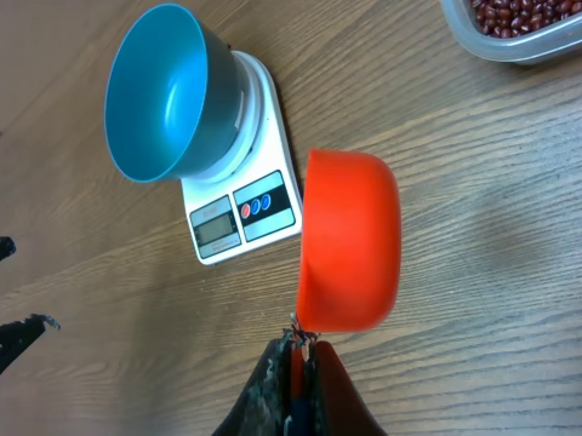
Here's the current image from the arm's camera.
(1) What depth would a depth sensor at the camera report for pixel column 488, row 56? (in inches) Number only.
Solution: 8.7
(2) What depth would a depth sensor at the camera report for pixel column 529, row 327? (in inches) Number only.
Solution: 10.2
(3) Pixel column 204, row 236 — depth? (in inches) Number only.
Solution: 17.5
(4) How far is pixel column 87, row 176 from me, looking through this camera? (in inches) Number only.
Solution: 26.1
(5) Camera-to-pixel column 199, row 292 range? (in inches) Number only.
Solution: 18.6
